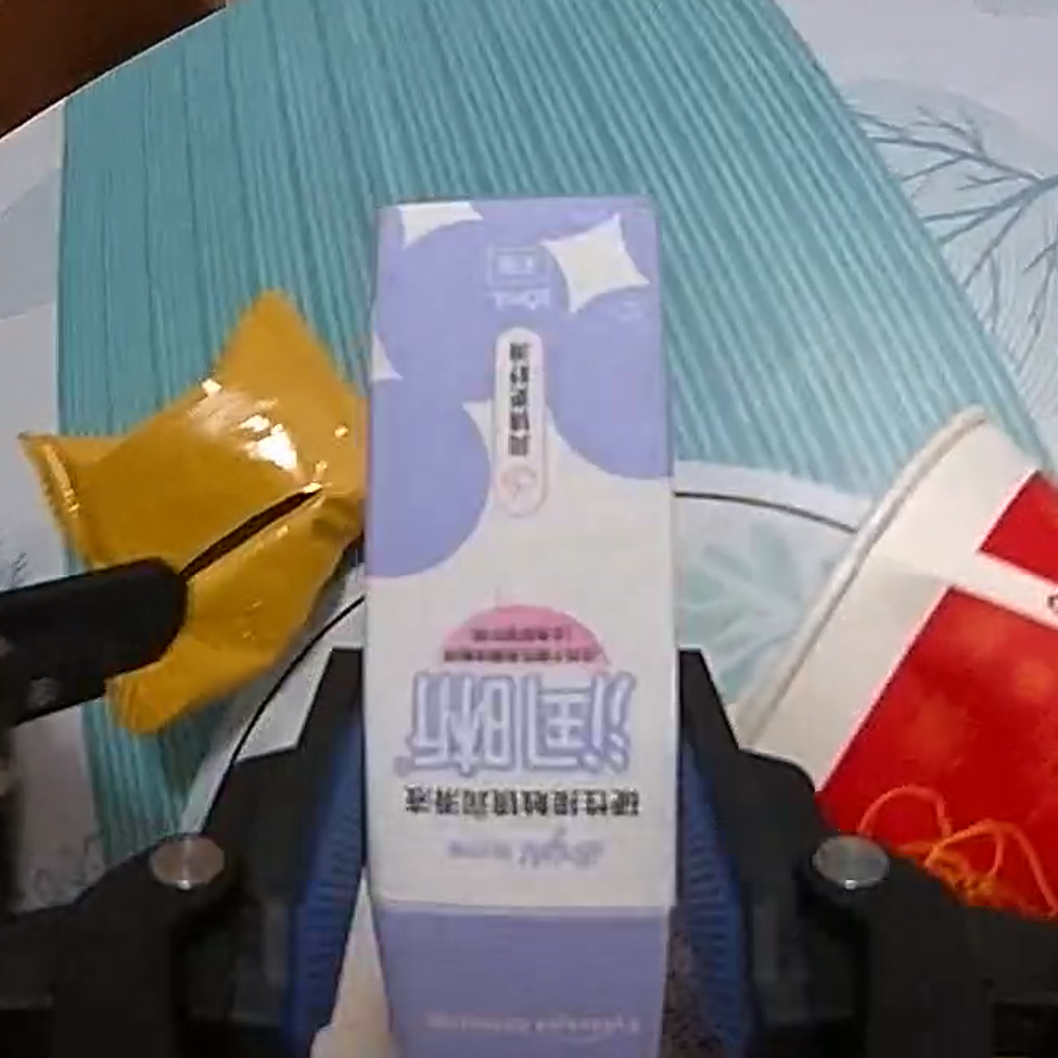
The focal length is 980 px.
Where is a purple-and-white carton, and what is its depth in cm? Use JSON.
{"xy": [523, 631], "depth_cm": 10.0}
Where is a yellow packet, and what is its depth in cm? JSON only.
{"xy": [267, 429], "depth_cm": 20.8}
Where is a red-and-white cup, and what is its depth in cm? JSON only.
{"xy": [990, 695], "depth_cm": 11.6}
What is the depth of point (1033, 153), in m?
0.202
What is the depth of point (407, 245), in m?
0.113
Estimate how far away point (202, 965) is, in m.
0.069
